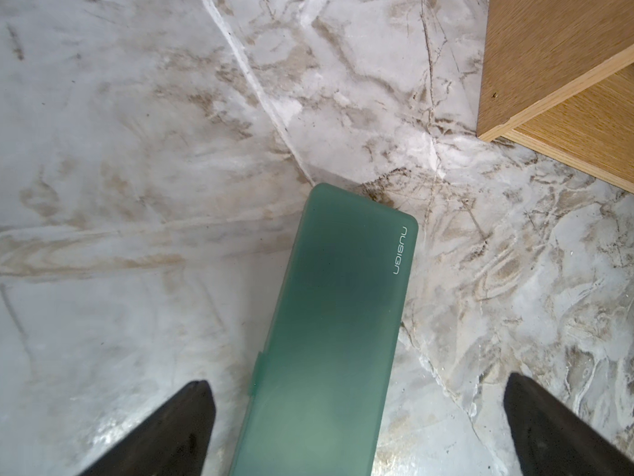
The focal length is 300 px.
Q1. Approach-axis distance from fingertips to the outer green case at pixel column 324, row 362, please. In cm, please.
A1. approximately 4.5 centimetres

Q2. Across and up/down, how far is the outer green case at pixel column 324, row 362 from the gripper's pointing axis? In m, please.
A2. left 0.018 metres, then down 0.040 metres

